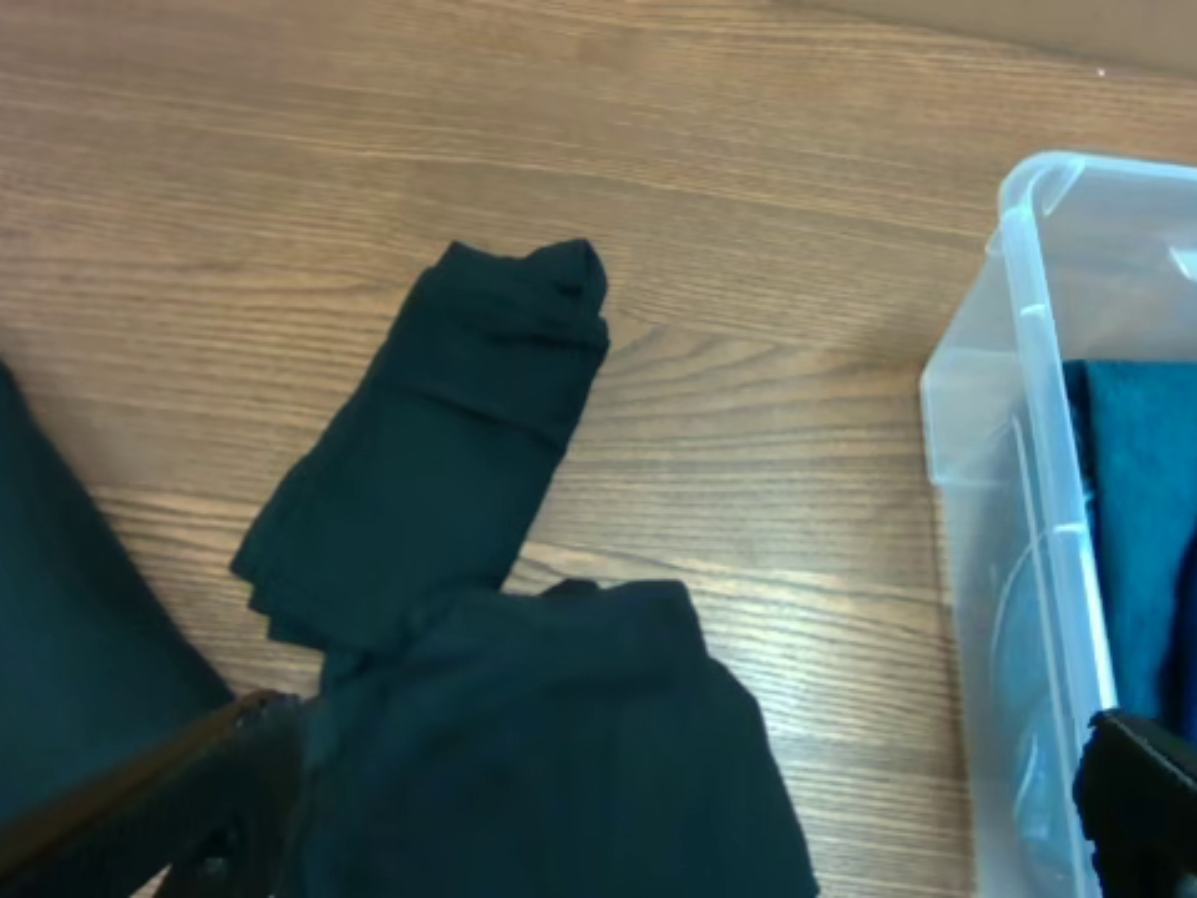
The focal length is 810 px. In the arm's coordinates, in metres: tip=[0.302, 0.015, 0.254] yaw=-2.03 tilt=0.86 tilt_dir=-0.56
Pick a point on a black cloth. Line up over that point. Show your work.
Black cloth: pixel (51, 674)
Going straight down, the gripper lands at: (611, 776)
Gap right in the image ≈ -0.197 m
Gap up in the image ≈ 0.029 m
Image right, in the arm's axes = (cos(yaw), sin(yaw)) = (cos(-2.03), sin(-2.03)) = (-0.443, -0.896)
Image up, in the arm's axes = (-sin(yaw), cos(yaw)) = (0.896, -0.443)
Move = gap right × image right + gap up × image up = -0.197 × (-0.443, -0.896) + 0.029 × (0.896, -0.443) = (0.113, 0.164) m
Goal = tip + move = (0.302, 0.015) + (0.113, 0.164) = (0.415, 0.179) m
Length of the move = √(0.113² + 0.164²) = 0.199 m
Lined up before moving (within 0.02 m)? 0.199 ≥ 0.02, so no
